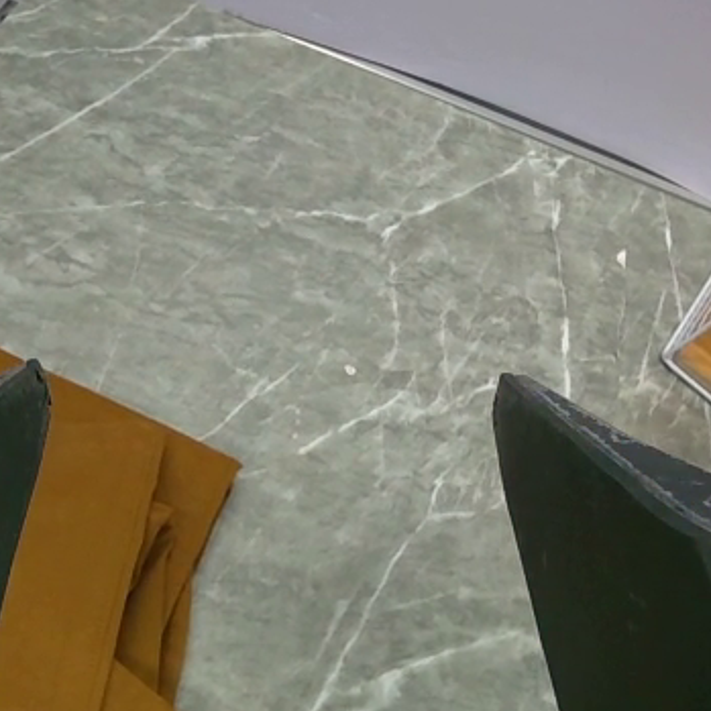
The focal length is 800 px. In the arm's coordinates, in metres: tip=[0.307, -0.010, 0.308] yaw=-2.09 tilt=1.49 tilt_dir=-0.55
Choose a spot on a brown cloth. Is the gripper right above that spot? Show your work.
Brown cloth: at (88, 646)
Spot straight below the gripper: (131, 653)
Gap right in the image ≈ -0.020 m
Gap up in the image ≈ -0.005 m
Image right, in the arm's axes = (cos(yaw), sin(yaw)) = (cos(-2.09), sin(-2.09)) = (-0.496, -0.868)
Image up, in the arm's axes = (-sin(yaw), cos(yaw)) = (0.868, -0.496)
Move = gap right × image right + gap up × image up = -0.020 × (-0.496, -0.868) + (-0.005) × (0.868, -0.496) = (0.006, 0.020) m
Goal = tip + move = (0.307, -0.010) + (0.006, 0.020) = (0.313, 0.010) m
Distance to move = √(0.006² + 0.020²) = 0.021 m
Lined up (within 0.02 m)? 0.021 ≥ 0.02, so no
